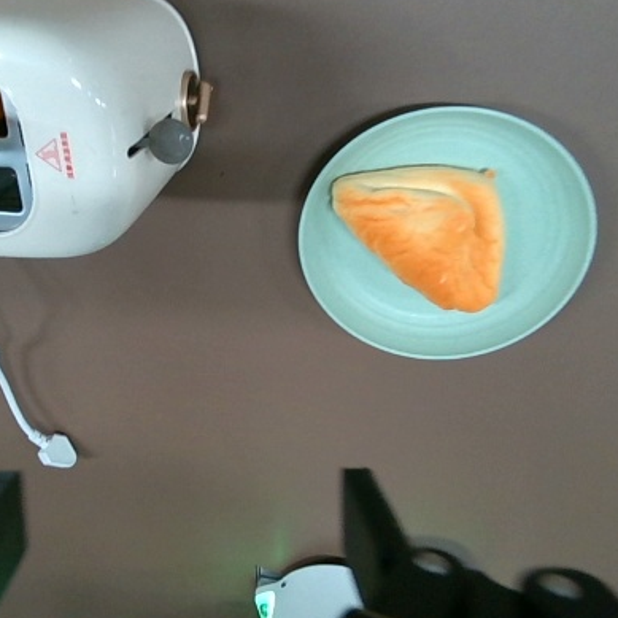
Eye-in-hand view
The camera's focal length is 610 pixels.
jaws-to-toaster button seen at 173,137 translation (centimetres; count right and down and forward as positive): (-2, -10, +18)
